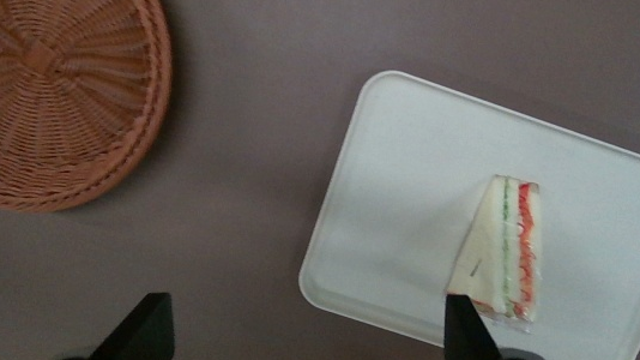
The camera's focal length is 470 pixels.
Check the distance from my fingertips to the basket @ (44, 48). [inches] Leave out the unit. 17.5
Current distance from fingertips to the tray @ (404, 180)? [inches] Leave out the unit. 13.1
